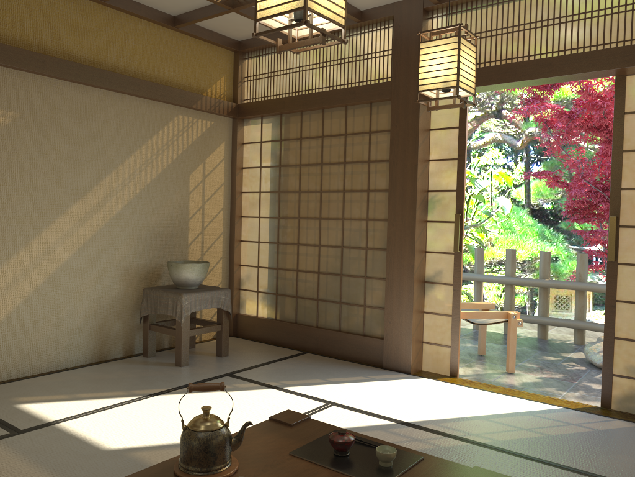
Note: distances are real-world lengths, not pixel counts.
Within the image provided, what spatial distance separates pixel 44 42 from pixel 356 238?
287 centimetres

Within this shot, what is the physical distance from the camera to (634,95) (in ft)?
11.9

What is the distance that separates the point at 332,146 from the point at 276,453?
3376 mm

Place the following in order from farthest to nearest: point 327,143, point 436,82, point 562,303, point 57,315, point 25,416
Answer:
point 562,303
point 327,143
point 57,315
point 25,416
point 436,82

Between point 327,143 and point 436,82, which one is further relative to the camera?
point 327,143

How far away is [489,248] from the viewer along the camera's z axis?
32.8 ft

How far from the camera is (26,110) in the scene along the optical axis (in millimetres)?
4005

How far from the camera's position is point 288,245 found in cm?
530

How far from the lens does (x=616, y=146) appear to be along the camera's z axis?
12.1ft

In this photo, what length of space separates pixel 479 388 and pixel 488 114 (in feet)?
23.0

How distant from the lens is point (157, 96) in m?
4.81

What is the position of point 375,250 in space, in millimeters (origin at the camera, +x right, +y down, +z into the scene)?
(496, 103, 4707)

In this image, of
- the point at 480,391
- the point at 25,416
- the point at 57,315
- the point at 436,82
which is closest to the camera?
the point at 436,82

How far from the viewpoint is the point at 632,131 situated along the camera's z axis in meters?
3.63

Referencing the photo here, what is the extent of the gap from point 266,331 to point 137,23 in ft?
9.91

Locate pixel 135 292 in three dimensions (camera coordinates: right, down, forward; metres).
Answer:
(-1.59, 0.47, 4.80)

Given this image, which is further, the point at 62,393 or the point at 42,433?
the point at 62,393

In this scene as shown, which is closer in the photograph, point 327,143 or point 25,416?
point 25,416

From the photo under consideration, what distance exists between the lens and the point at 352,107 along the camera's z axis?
4835 mm

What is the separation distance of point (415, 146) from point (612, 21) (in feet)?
5.07

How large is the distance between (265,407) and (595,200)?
15.6 ft

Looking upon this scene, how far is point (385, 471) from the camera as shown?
6.23 ft

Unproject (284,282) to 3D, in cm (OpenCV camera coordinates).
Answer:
(-32, 43, 533)
